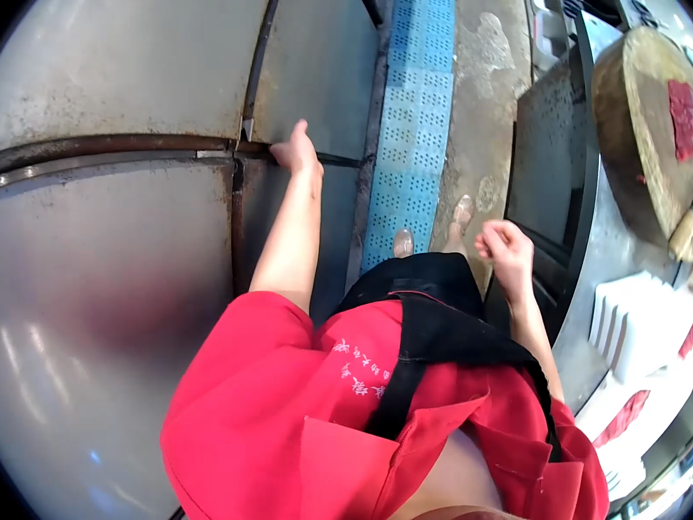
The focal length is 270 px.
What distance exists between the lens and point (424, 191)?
1.106 metres

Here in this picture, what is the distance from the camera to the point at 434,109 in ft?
3.205

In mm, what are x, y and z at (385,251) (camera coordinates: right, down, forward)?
(180, -39, 1231)

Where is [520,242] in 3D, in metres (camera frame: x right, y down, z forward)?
(0.240, -0.024, 0.312)

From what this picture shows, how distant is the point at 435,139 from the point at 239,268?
0.964 m

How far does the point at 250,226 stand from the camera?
1.431 ft

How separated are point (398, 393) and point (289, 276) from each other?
0.209 m

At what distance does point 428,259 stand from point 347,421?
1.966 ft

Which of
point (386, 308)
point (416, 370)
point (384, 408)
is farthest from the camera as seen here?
point (386, 308)

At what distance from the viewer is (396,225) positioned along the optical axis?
1.186m

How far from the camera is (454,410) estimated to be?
0.469 ft

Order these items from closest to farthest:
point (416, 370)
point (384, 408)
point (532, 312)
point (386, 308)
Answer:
point (384, 408) < point (416, 370) < point (386, 308) < point (532, 312)

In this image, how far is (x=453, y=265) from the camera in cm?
69.4

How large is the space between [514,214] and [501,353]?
778mm

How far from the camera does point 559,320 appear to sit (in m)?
0.371

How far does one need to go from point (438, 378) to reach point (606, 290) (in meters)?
0.382

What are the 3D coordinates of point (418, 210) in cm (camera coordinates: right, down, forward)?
(31.7, -22.1, 114.2)

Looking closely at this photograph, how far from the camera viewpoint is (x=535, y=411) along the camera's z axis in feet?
0.505

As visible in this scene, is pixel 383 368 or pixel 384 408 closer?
pixel 384 408

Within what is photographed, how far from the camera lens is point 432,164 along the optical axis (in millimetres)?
1048

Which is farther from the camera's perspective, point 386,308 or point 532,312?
point 532,312

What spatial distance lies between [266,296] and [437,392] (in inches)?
7.54
